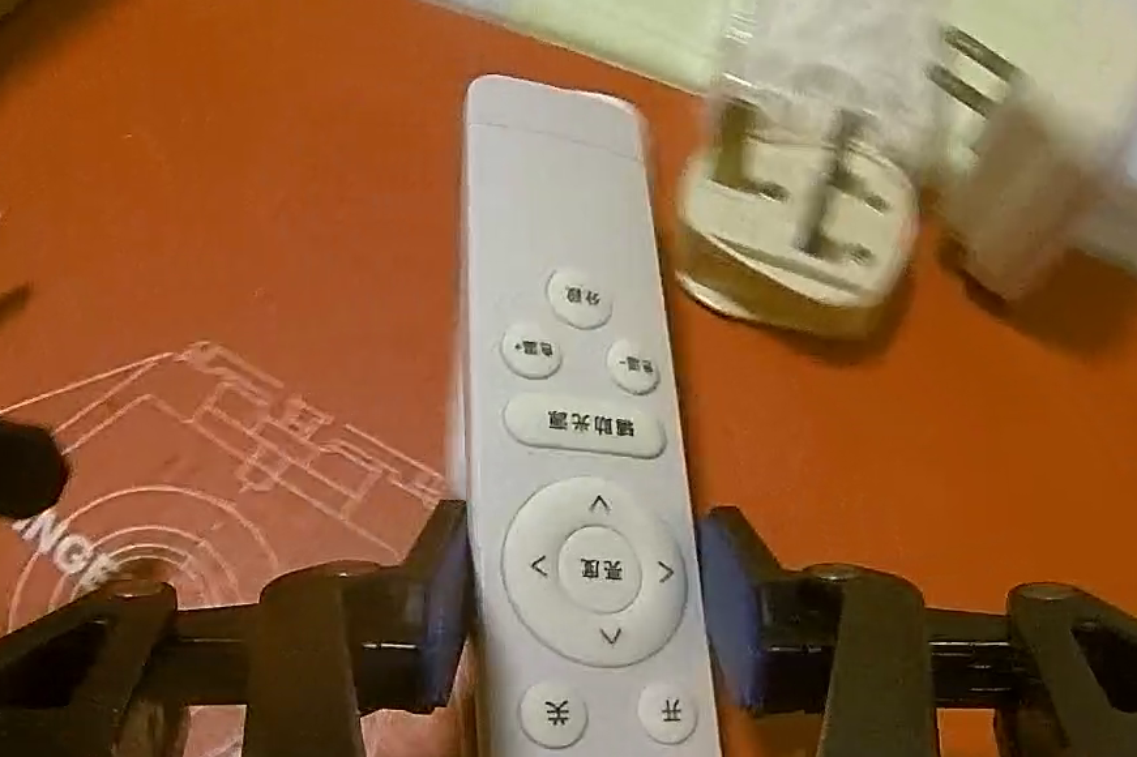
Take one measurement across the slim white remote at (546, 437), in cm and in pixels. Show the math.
Actual size ~ 3.4 cm
Edges: (465, 442), (679, 430)
Size in pixels = sqrt((679 - 465)**2 + (442 - 430)**2) = 214 px
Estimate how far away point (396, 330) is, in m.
0.212
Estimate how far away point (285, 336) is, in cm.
21.0
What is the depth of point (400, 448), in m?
0.194
